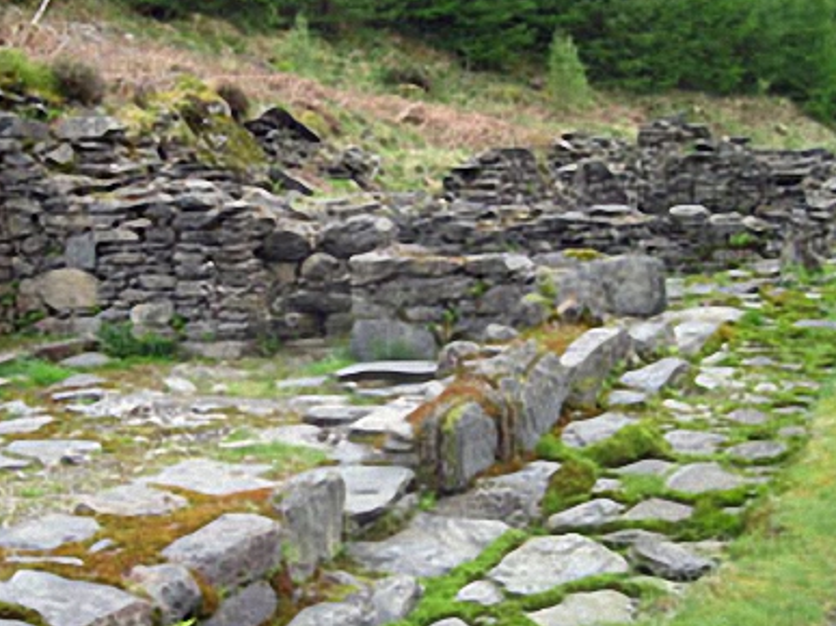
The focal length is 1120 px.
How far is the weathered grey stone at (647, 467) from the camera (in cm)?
699.2
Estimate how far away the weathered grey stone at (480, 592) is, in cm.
524.6
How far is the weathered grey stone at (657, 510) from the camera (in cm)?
623.8
